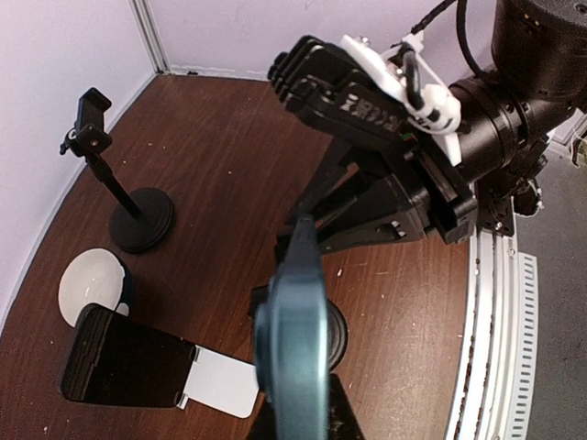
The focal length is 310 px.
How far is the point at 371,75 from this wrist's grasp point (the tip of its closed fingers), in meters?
0.108

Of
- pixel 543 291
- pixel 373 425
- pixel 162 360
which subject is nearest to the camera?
pixel 162 360

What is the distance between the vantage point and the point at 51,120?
0.419 meters

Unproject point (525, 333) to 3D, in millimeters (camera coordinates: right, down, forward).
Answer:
(319, 148, 343)

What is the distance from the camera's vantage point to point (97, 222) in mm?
443

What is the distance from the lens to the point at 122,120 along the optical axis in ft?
1.842

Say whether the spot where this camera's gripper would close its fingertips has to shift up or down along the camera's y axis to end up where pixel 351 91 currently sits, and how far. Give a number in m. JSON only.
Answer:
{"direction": "up", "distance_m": 0.098}

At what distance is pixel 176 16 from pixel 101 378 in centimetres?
71.6

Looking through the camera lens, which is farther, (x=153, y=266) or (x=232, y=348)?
(x=153, y=266)

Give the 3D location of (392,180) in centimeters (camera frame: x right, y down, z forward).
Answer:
(4.6, -2.5, 14.9)

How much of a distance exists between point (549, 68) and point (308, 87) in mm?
107

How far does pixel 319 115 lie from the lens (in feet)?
0.313

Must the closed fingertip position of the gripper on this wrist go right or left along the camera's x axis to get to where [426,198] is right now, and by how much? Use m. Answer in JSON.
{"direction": "right", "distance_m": 0.061}

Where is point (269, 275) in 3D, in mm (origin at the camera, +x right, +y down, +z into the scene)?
(-42, 60, 398)

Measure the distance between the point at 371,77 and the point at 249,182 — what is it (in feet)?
1.272

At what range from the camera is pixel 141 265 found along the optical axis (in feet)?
1.335

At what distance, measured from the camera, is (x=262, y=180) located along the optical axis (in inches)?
18.51

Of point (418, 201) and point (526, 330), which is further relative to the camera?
point (526, 330)

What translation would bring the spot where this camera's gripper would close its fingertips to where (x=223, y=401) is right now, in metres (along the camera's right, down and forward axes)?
(-0.093, 0.151, 0.227)

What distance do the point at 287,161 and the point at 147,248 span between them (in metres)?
0.256

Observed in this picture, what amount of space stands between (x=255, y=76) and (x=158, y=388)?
2.056ft

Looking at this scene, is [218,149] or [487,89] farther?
[218,149]

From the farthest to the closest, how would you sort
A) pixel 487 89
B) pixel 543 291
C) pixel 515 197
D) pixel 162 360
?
pixel 515 197, pixel 543 291, pixel 162 360, pixel 487 89

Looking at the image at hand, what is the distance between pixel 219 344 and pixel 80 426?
25.4 centimetres

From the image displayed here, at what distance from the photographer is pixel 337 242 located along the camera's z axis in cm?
17.7

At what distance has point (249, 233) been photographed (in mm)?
428

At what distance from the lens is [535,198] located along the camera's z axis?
0.443 meters
